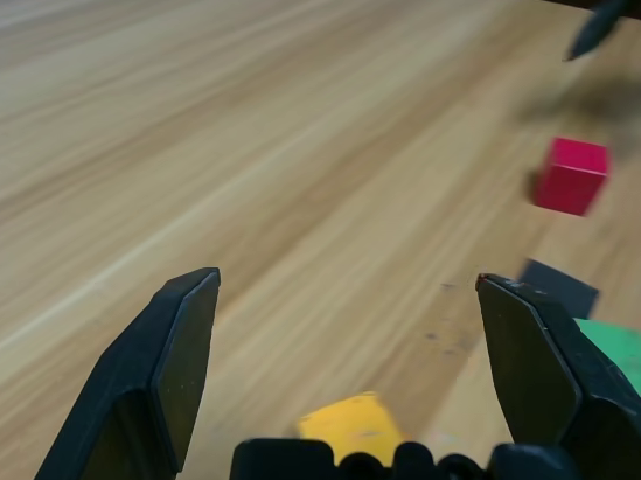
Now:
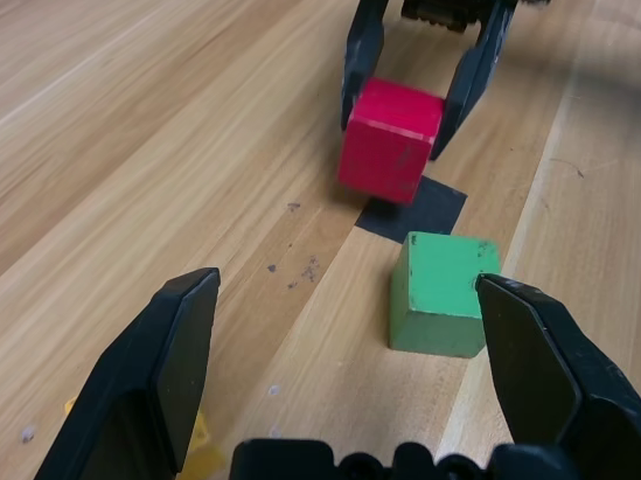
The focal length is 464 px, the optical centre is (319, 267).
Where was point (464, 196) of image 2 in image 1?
[597, 292]
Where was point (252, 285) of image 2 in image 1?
[415, 349]
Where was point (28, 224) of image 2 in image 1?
[233, 280]
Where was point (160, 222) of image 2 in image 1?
[336, 288]
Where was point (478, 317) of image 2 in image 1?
hidden
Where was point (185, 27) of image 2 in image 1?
[346, 132]
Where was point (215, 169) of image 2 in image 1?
[378, 250]
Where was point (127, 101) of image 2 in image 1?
[304, 188]
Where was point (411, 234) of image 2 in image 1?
hidden
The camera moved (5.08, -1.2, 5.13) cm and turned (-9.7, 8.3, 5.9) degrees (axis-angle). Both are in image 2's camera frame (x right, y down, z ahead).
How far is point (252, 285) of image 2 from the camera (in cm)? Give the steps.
Same point in image 1: (415, 349)
Lens distortion: small
Corrected for the turn = (415, 349) rotated by (9.7, -8.3, -5.9) degrees = (349, 262)
Disparity in x = 349 - 252 = 97 px
Pixels from centre = 349 - 319 = 30 px
Depth = (focal length * move right - pixels from centre * move ahead) / disparity = (464 * 5.08 - 30 * 5.13) / 97 = (2357.12 - 153.9) / 97 = 2203.22 / 97 = 22.7 cm
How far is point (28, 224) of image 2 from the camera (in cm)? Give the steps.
Same point in image 1: (233, 280)
Lens distortion: small
Corrected for the turn = (233, 280) rotated by (9.7, -8.3, -5.9) degrees = (158, 213)
Disparity in x = 158 - 28 = 130 px
Pixels from centre = 158 - 319 = -161 px
Depth = (focal length * move right - pixels from centre * move ahead) / disparity = (464 * 5.08 - (-161) * 5.13) / 130 = (2357.12 - (-825.93)) / 130 = 3183.05 / 130 = 24.5 cm
